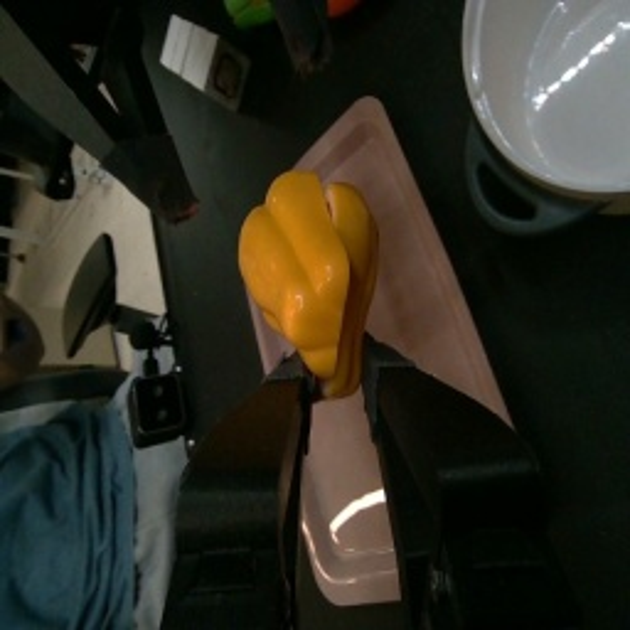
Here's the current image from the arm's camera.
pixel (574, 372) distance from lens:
6.9 inches
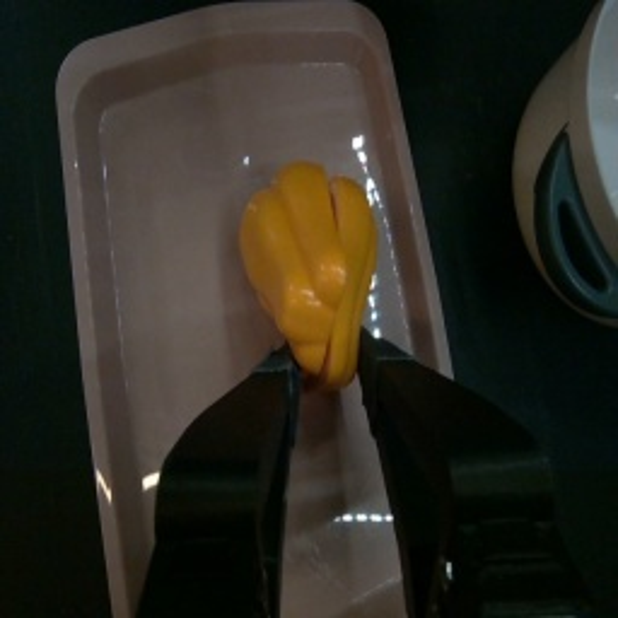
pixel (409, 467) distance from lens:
4.4 inches
